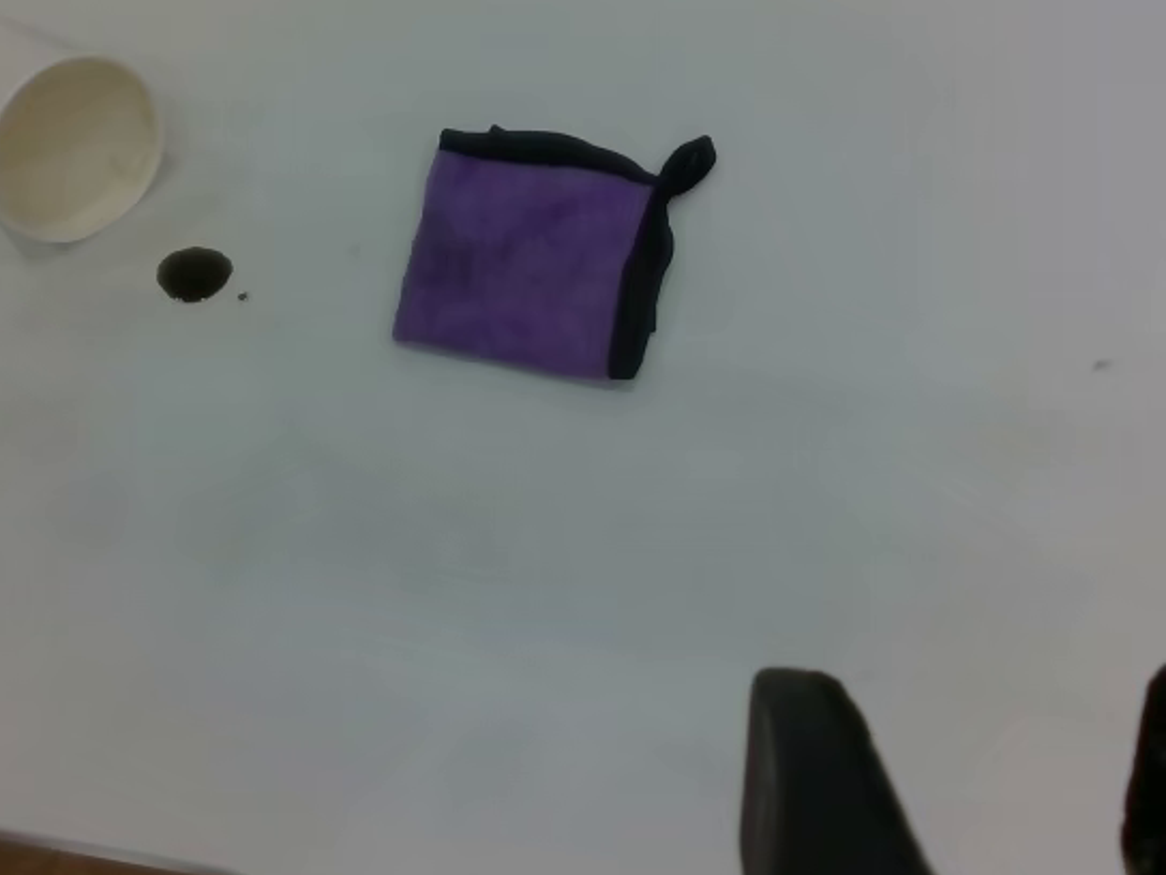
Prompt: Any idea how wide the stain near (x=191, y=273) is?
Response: Approx. 34mm

